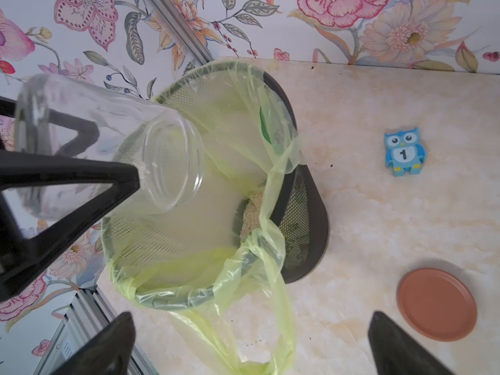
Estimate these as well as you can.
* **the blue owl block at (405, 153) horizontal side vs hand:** right
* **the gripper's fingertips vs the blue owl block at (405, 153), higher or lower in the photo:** lower
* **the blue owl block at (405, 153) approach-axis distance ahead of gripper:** 30 centimetres
